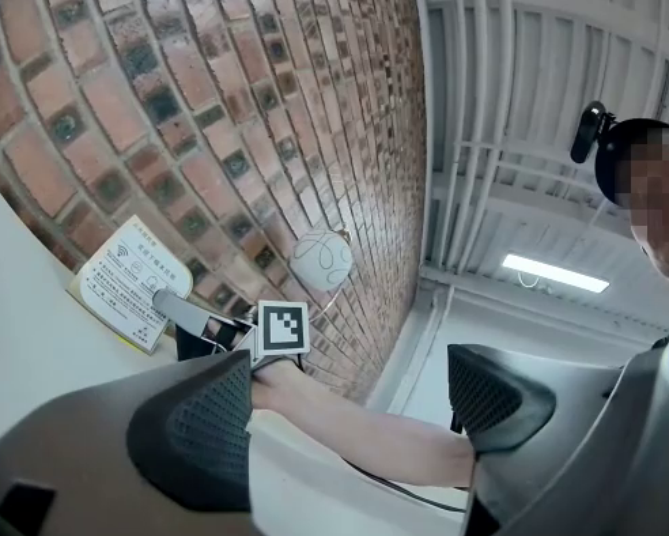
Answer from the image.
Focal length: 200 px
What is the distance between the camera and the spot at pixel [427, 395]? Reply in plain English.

The spot at pixel [427, 395] lies at roughly 2441 millimetres from the camera.

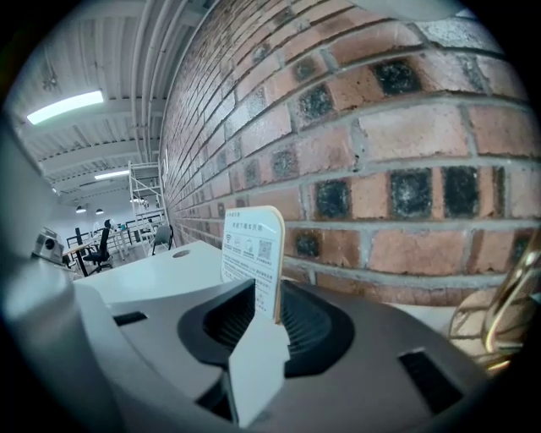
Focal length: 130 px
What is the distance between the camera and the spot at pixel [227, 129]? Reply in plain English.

The spot at pixel [227, 129] lies at roughly 253 millimetres from the camera.

